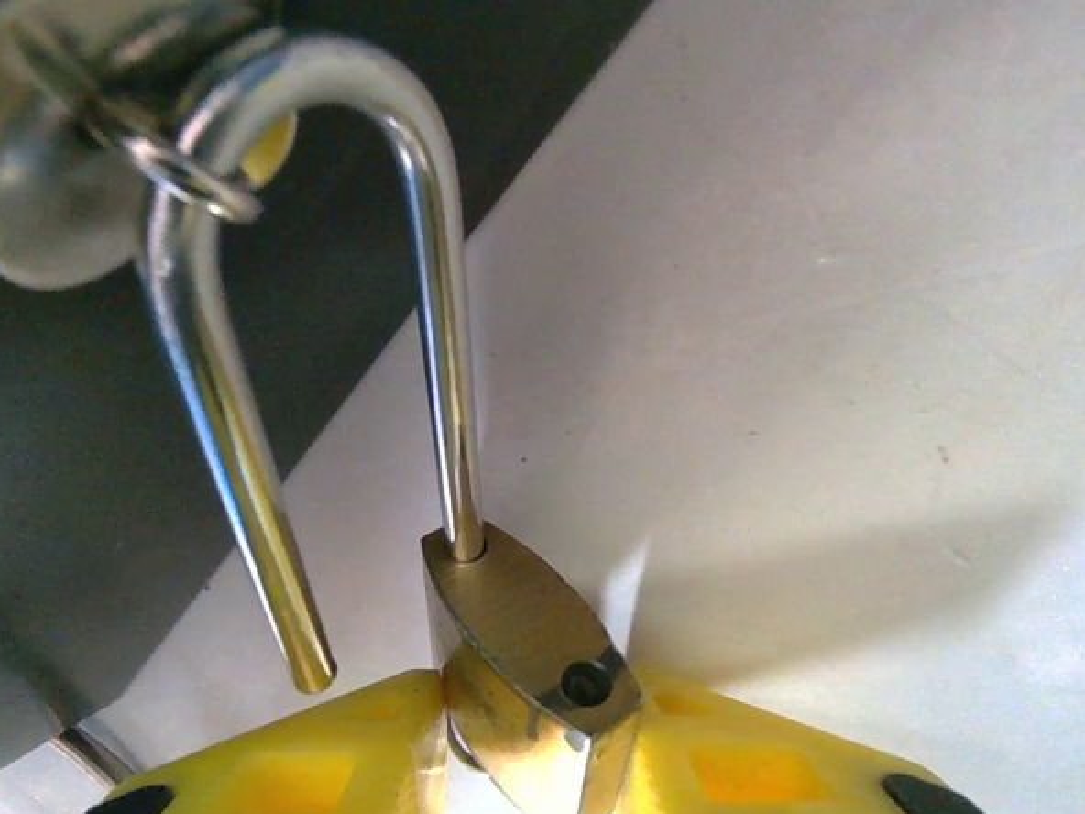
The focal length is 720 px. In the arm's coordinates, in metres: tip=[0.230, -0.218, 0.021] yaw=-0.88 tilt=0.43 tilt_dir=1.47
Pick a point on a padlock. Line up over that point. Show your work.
Padlock: pixel (517, 633)
Spot straight below the gripper: (526, 707)
Offset right in the image ≈ 0.003 m
Offset up in the image ≈ 0.017 m
Image right, in the arm's axes = (cos(yaw), sin(yaw)) = (cos(-0.88), sin(-0.88)) = (0.637, -0.771)
Image up, in the arm's axes = (-sin(yaw), cos(yaw)) = (0.771, 0.637)
Move = offset right × image right + offset up × image up = 0.003 × (0.637, -0.771) + 0.017 × (0.771, 0.637) = (0.015, 0.009) m
Target = tip + move = (0.230, -0.218) + (0.015, 0.009) = (0.245, -0.209) m
Length of the move = √(0.015² + 0.009²) = 0.017 m
Already lined up (within 0.02 m)? 0.017 < 0.02, so yes
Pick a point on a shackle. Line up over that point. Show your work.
Shackle: pixel (431, 312)
Spot straight below the gripper: (526, 707)
Offset right in the image ≈ -0.001 m
Offset up in the image ≈ 0.050 m
Image right, in the arm's axes = (cos(yaw), sin(yaw)) = (cos(-0.88), sin(-0.88)) = (0.637, -0.771)
Image up, in the arm's axes = (-sin(yaw), cos(yaw)) = (0.771, 0.637)
Move = offset right × image right + offset up × image up = -0.001 × (0.637, -0.771) + 0.050 × (0.771, 0.637) = (0.038, 0.033) m
Target = tip + move = (0.230, -0.218) + (0.038, 0.033) = (0.268, -0.185) m
Length of the move = √(0.038² + 0.033²) = 0.050 m
Already lined up (within 0.02 m)? 0.050 ≥ 0.02, so no
